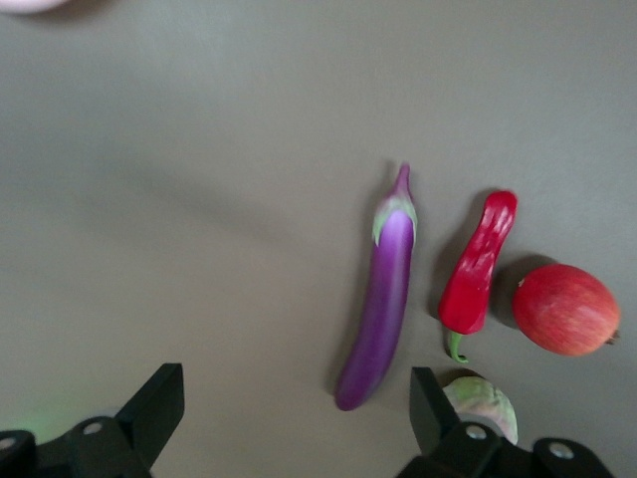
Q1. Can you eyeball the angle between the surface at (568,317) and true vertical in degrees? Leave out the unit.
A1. 67

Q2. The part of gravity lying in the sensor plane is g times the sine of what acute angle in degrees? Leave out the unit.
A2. 15

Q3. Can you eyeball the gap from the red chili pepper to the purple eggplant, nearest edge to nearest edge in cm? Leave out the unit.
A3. 3

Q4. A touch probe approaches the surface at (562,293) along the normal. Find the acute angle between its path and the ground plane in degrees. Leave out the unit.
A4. 48

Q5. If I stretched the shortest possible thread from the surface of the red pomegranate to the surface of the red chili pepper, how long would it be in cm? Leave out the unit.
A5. 2

